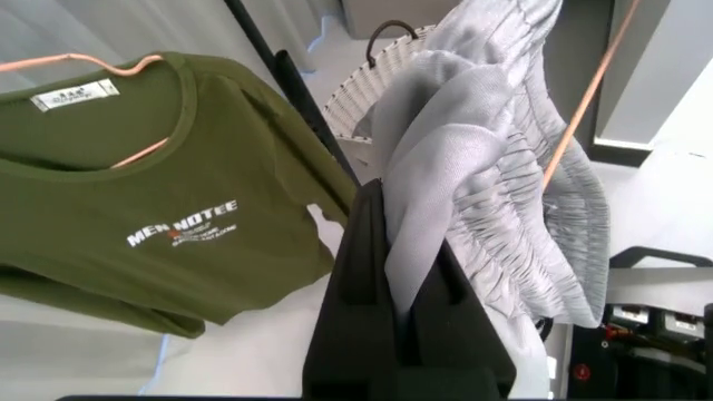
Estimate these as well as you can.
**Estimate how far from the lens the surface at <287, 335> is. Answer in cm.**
117.3 cm

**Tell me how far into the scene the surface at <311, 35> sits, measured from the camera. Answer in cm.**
177.7 cm

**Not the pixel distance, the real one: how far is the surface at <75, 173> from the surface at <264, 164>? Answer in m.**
0.195 m

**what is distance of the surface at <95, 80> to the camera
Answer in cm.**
30.7 cm

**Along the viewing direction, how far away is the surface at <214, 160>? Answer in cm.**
41.8 cm

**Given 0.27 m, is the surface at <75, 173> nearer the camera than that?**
No

